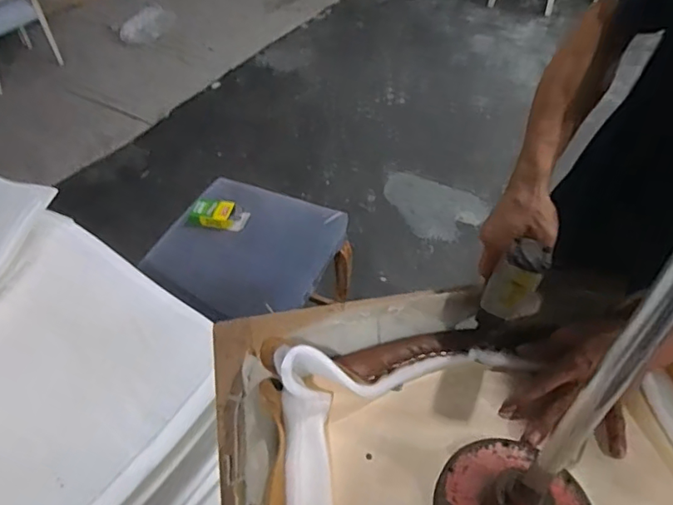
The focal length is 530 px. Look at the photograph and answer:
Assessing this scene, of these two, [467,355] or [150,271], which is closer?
[467,355]

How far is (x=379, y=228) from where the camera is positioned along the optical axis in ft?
7.967

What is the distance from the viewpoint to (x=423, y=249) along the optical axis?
93.71 inches

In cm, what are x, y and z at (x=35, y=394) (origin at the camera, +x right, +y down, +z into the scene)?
(-56.4, 26.9, 91.1)

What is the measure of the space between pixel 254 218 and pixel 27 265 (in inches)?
23.65

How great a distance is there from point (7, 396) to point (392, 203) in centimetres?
193.0

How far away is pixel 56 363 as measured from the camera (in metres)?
0.956

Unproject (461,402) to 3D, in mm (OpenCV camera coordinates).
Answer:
(144, 180, 665)

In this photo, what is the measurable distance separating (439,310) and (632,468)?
25.9 cm

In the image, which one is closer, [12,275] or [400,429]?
[400,429]

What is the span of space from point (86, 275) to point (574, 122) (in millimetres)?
934

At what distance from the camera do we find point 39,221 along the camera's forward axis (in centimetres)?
107.4

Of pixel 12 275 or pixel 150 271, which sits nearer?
pixel 12 275

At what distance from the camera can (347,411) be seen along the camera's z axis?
657 mm

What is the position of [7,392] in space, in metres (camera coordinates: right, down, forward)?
(-0.614, 0.263, 0.902)

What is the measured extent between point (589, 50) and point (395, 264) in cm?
162.4

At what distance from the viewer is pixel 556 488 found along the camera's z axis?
58.5cm

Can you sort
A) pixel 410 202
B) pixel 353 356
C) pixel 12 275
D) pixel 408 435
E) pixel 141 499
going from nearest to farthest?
pixel 408 435
pixel 353 356
pixel 141 499
pixel 12 275
pixel 410 202

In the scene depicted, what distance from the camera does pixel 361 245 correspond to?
232.9 cm

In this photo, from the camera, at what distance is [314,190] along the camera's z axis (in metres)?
2.610

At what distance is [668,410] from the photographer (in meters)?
0.655

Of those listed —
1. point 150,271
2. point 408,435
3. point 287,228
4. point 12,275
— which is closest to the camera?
point 408,435

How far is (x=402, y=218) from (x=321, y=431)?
1.931 meters
